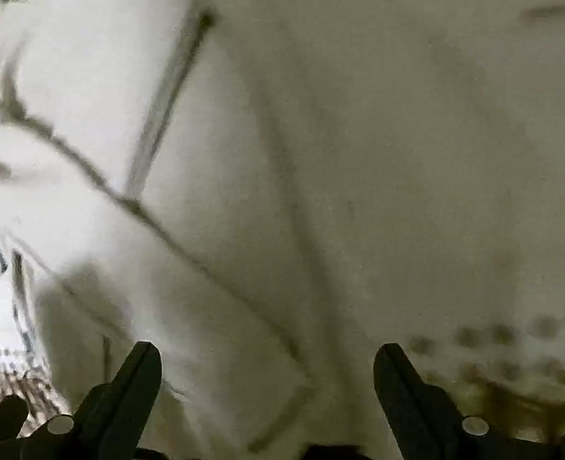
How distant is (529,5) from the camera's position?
11.0cm

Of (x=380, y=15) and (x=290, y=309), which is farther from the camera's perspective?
(x=290, y=309)

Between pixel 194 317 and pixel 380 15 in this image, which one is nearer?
pixel 380 15

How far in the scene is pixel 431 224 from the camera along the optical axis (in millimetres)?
142

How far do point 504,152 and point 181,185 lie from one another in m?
0.154

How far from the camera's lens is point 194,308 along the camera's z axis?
0.197 metres

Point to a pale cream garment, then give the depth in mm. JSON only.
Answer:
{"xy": [331, 127], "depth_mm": 156}

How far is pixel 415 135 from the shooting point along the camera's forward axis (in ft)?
0.456

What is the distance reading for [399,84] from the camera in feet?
0.458

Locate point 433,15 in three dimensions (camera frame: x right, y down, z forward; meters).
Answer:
(0.064, -0.089, 0.130)

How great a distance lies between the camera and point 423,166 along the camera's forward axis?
139mm

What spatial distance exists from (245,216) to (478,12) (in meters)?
0.142

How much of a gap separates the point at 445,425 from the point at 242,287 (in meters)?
0.130

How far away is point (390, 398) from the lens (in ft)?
0.287

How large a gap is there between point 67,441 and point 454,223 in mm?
145

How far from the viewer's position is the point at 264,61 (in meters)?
0.167

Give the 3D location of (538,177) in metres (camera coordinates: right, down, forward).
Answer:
(0.102, -0.022, 0.124)

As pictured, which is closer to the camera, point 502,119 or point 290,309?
point 502,119
